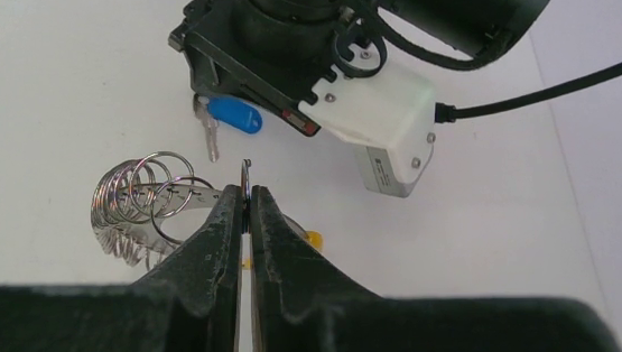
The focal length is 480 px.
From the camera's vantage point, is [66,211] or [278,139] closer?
[66,211]

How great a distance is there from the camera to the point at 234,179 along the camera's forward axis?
356 millimetres

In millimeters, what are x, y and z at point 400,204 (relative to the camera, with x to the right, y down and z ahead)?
(80, 25, 456)

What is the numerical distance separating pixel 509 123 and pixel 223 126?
38.8 cm

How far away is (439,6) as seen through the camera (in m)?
0.184

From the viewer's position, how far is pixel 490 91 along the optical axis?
0.595m

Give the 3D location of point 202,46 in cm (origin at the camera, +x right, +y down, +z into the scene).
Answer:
(-5.7, -6.8, 24.6)

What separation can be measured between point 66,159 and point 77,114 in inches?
1.24

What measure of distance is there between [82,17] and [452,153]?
37.8 cm

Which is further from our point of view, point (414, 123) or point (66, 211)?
point (66, 211)

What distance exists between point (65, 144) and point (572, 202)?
1.922 ft

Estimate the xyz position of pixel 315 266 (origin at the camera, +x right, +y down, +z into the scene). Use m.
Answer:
(0.000, 0.016, 0.088)

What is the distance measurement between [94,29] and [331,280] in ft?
1.001

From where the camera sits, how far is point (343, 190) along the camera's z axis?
418 mm

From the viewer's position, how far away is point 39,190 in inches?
10.70

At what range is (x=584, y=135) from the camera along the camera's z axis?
63.7cm

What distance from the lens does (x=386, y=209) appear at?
44.3 cm

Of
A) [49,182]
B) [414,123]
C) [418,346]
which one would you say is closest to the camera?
[418,346]

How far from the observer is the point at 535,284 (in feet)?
1.788

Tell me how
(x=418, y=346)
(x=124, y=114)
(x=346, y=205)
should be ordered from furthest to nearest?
(x=346, y=205) → (x=124, y=114) → (x=418, y=346)

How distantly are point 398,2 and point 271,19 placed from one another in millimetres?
61

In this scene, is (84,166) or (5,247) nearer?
(5,247)

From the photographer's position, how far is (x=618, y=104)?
0.608m
